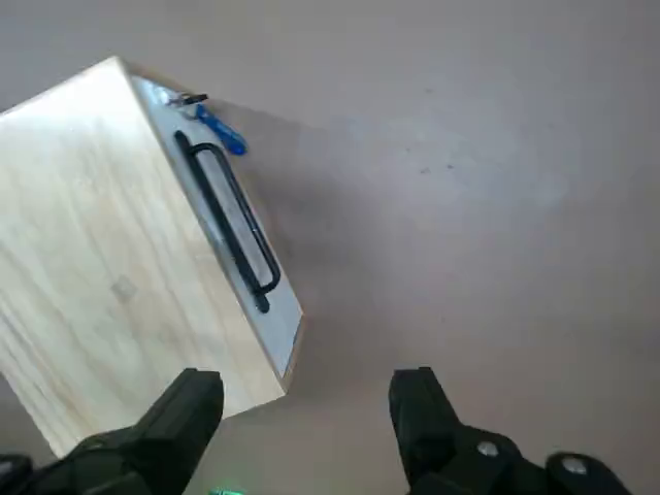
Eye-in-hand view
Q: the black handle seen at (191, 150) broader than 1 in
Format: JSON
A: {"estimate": true}
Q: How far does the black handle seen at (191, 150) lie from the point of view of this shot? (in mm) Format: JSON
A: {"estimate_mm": 393}
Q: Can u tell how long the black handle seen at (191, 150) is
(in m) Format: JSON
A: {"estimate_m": 0.165}
